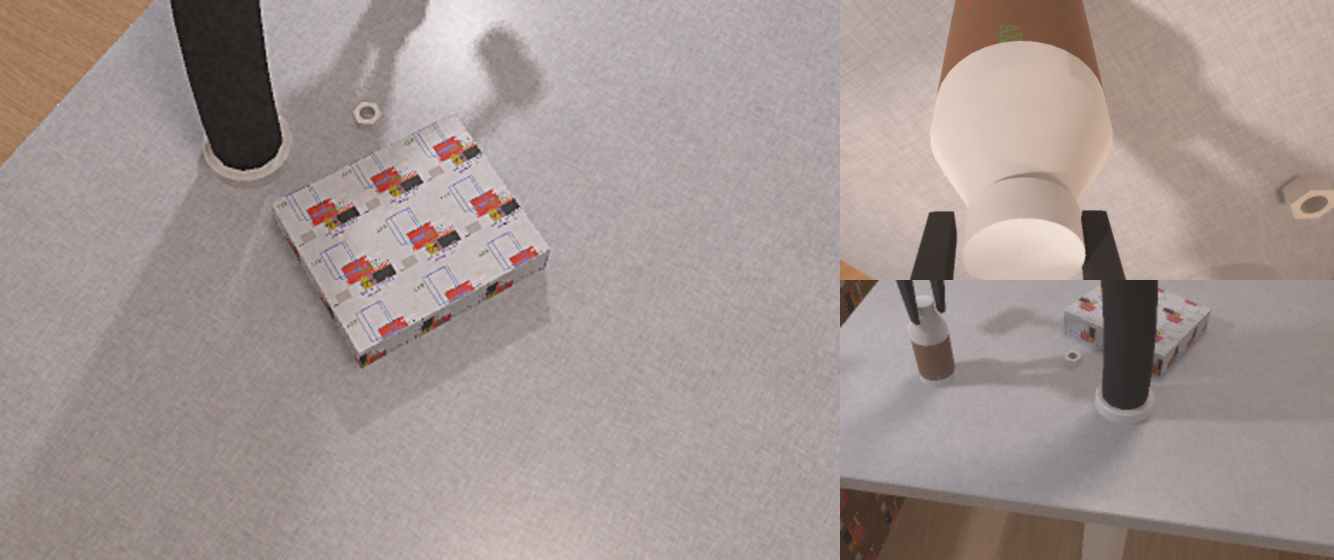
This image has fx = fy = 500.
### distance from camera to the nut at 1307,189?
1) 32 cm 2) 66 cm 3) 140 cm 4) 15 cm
1)

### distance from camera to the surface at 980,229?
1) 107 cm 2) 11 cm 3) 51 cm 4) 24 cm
2)

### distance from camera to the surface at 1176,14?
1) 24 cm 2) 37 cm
1)

